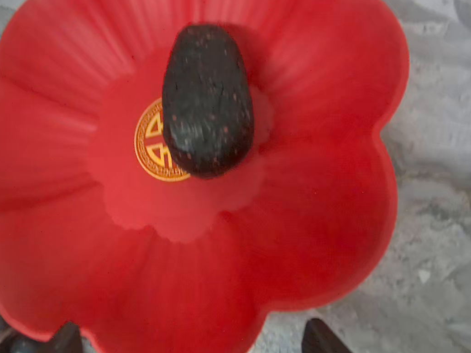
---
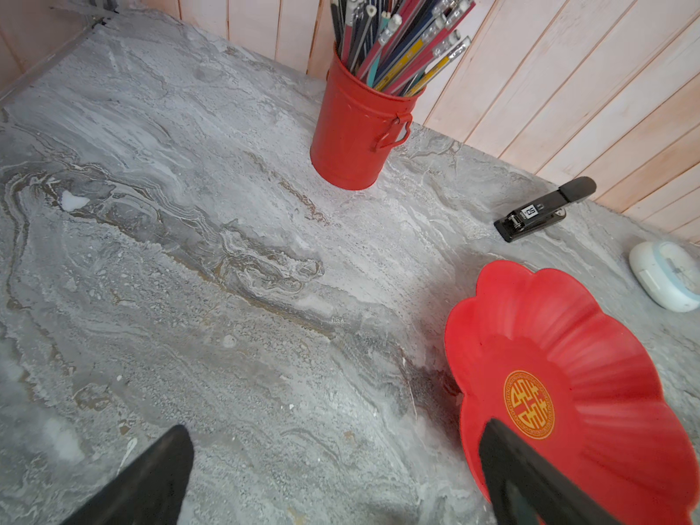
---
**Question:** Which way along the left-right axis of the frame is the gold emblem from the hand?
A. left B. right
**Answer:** B

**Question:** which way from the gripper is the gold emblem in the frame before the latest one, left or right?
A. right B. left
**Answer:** B

